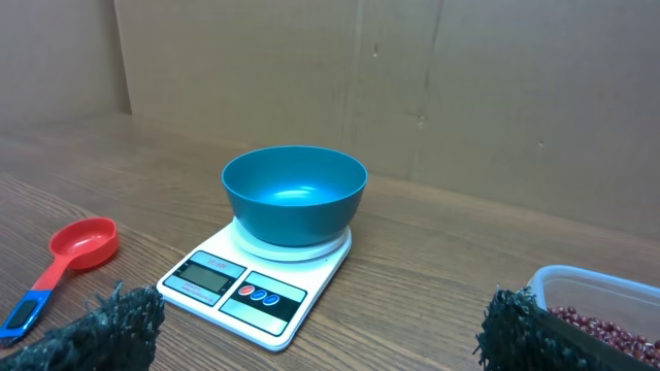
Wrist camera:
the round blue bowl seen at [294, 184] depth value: 46.9cm
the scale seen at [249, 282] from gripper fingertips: 26.4cm
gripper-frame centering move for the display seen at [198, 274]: left 13.5cm, down 15.8cm
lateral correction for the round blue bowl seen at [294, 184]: left
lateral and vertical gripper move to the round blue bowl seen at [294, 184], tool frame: left 4.8cm, down 12.5cm
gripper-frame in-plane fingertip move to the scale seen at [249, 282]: left 8.0cm, down 16.0cm
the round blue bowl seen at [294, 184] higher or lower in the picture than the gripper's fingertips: higher
